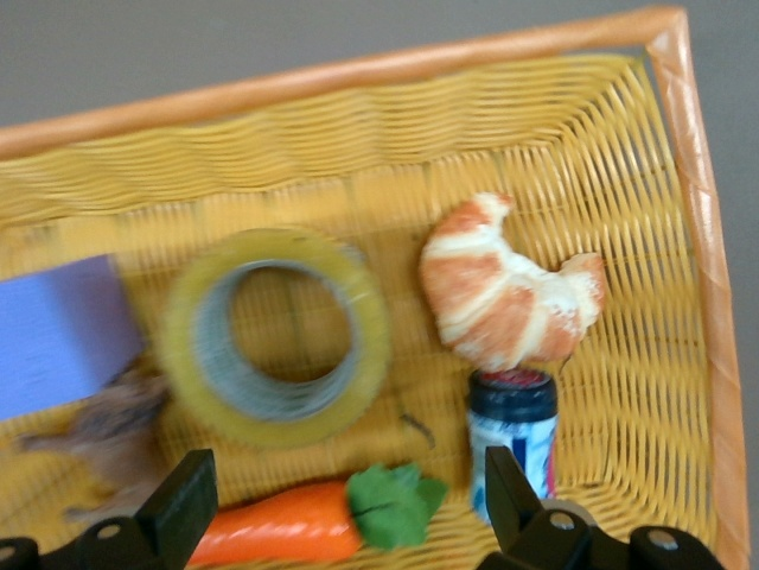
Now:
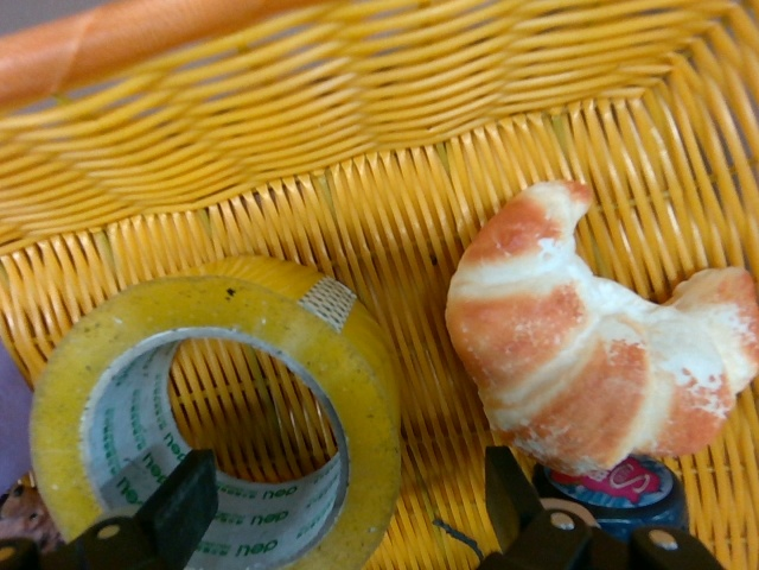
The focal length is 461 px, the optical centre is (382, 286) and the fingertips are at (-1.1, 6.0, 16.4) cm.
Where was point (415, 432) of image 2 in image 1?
[394, 353]
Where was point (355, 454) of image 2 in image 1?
[362, 344]
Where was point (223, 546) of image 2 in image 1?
[268, 408]
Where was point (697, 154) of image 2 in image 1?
[578, 184]
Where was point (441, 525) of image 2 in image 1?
[406, 419]
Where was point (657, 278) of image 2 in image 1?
[553, 258]
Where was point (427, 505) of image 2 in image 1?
[398, 405]
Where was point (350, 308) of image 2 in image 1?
[362, 261]
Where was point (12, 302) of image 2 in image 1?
[129, 242]
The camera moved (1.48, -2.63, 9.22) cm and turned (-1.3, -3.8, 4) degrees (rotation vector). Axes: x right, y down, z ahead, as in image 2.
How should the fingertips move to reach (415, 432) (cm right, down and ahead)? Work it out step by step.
Match in image 1: (394, 353)
Lens distortion: small
Without the rotation = (394, 353) rotated by (1.3, 3.8, -4) degrees = (429, 341)
Disparity in y = 341 − 432 = -91 px
Pixels from centre = 341 − 286 = 55 px
Depth = (focal length × move down − pixels from centre × move ahead) ÷ disparity = (461 × (-2.63) − 55 × 9.22) ÷ (-91) = (-1212.43 − 507.1) ÷ (-91) = -1719.53 ÷ (-91) = 18.9 cm
Right of the camera = (x − centre x) × depth ÷ focal length = (415 − 382) × 18.9 ÷ 461 = 1.4 cm
Down from the camera = (y − centre y) × depth ÷ focal length = (432 − 286) × 18.9 ÷ 461 = 6.0 cm
From the fingertips = (right, down, depth) − fingertips = (1.4, 6.0, 18.9) − (-1.1, 6.0, 16.4) = (2.5, 0.0, 2.5) cm
Would closing now pinch that exact spot? no
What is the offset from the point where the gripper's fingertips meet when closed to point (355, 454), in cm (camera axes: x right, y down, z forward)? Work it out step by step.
Match in image 1: (362, 344)
Lens distortion: small
Without the rotation = (362, 344) rotated by (1.3, 3.8, -4) degrees = (396, 334)
Disparity in y = 334 − 454 = -120 px
Pixels from centre = 334 − 286 = 48 px
Depth = (focal length × move down − pixels from centre × move ahead) ÷ disparity = (461 × (-2.63) − 48 × 9.22) ÷ (-120) = (-1212.43 − 442.56) ÷ (-120) = -1654.99 ÷ (-120) = 13.8 cm
Right of the camera = (x − centre x) × depth ÷ focal length = (355 − 382) × 13.8 ÷ 461 = -0.8 cm
Down from the camera = (y − centre y) × depth ÷ focal length = (454 − 286) × 13.8 ÷ 461 = 5.0 cm
From the fingertips = (right, down, depth) − fingertips = (-0.8, 5.0, 13.8) − (-1.1, 6.0, 16.4) = (0.3, -1.0, -2.6) cm
Would closing now pinch that exact spot? maybe
